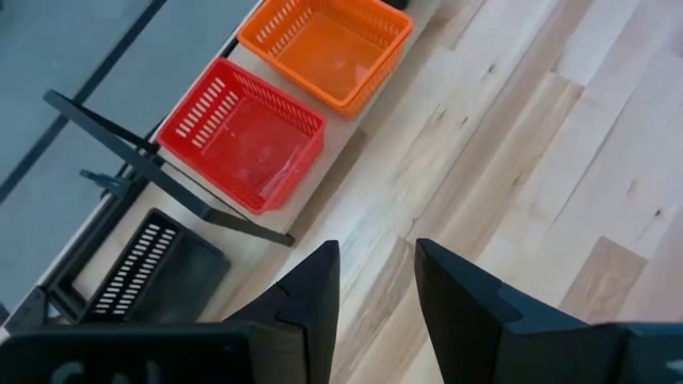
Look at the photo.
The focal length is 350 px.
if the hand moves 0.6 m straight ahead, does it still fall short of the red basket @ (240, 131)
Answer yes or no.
No
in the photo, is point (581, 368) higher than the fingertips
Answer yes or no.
No.
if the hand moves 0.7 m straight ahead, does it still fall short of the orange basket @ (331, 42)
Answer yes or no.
No
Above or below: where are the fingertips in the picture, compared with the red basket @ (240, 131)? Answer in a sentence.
In the picture, the fingertips are below the red basket @ (240, 131).
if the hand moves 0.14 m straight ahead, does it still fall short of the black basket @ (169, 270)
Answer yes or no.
Yes
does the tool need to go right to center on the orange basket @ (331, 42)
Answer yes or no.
No
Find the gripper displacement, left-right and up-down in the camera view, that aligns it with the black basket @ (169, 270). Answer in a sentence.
Aiming the tool tip at the black basket @ (169, 270) without moving forward requires 0.23 m left and 0.18 m down.
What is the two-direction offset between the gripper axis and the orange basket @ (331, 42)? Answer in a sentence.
To line the gripper up with the orange basket @ (331, 42) in its own frame, it should move 0.03 m left and 0.09 m up.
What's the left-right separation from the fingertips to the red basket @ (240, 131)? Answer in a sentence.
Measured left/right from the fingertips, the red basket @ (240, 131) sits 0.13 m left.
